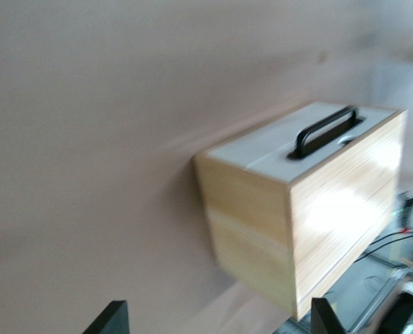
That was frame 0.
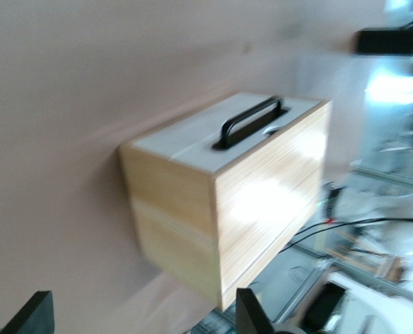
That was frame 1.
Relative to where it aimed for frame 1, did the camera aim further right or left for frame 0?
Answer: Left.
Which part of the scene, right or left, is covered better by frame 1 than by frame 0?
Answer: Right.
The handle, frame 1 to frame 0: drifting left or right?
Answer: Right.
